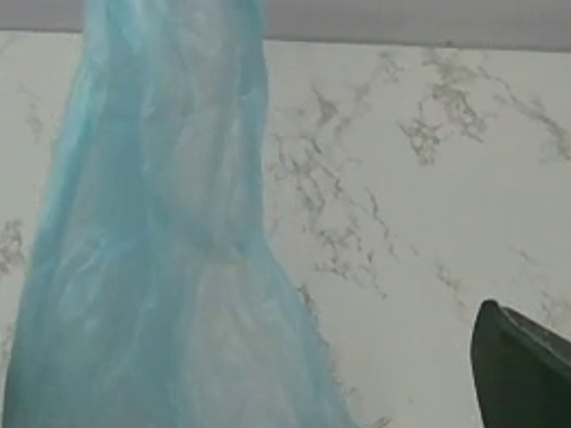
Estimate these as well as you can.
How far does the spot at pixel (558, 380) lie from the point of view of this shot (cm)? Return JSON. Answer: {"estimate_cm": 11.3}
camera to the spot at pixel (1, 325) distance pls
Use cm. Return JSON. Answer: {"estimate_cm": 58.7}
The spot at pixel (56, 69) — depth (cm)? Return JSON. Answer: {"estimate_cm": 75.4}
